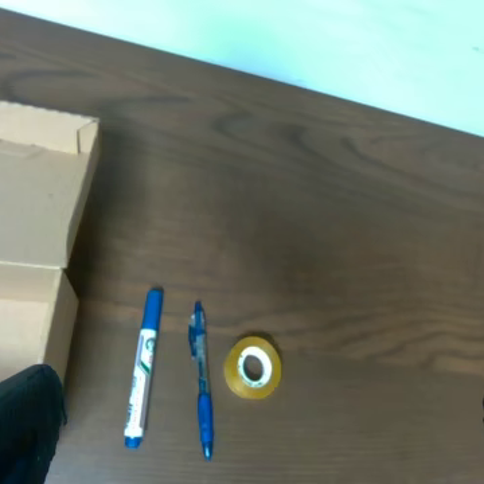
**Question:** Please give distance of the blue pen at (198, 320) from the yellow tape roll at (249, 387). Answer in cm.
**Answer:** 8.3 centimeters

**Question:** Confirm or deny: the yellow tape roll at (249, 387) is wider than 10 centimeters. Write 1 for yes and 0 for no.
**Answer:** 0

**Question:** Can you tell how far the yellow tape roll at (249, 387) is from the camera, in cm?
**Answer:** 41.3 centimeters

**Question:** What's the depth to the marker at (144, 362), in cm?
**Answer:** 39.9 centimeters

